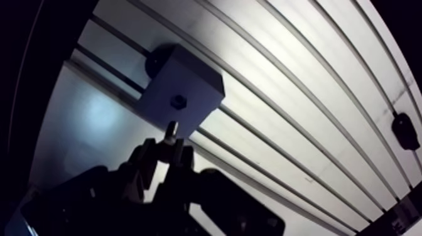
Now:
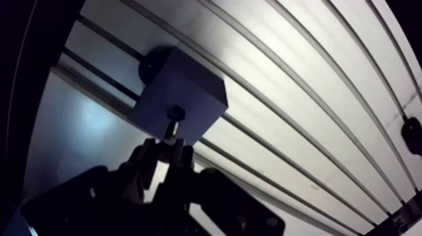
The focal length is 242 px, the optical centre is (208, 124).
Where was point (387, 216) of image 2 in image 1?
[382, 212]
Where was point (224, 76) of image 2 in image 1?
[222, 72]
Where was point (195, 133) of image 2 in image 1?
[196, 120]
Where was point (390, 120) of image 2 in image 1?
[380, 115]
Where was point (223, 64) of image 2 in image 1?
[221, 60]
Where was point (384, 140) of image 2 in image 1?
[374, 134]
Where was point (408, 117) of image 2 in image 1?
[398, 113]
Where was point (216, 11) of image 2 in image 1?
[216, 13]
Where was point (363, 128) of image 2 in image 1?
[354, 123]
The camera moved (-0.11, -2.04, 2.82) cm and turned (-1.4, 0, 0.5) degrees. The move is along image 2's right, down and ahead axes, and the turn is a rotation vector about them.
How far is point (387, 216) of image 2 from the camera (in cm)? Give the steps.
In image 1: (382, 212)
Lens distortion: too large to triangulate
Estimated depth ≈ 48.1 cm
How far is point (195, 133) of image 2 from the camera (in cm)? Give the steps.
In image 1: (196, 120)
Lens distortion: small
With the camera's turn undone = (196, 120) rotated by (1.4, 0, -0.5) degrees = (196, 114)
Shift in y = 114 − 133 = -19 px
Pixels from centre = 114 − 124 = -10 px
Depth = (focal length × move down − pixels from centre × move ahead) ÷ shift = (242 × (-2.04) − (-10) × 2.82) ÷ (-19) = (-493.68 − (-28.2)) ÷ (-19) = -465.48 ÷ (-19) = 24.5 cm
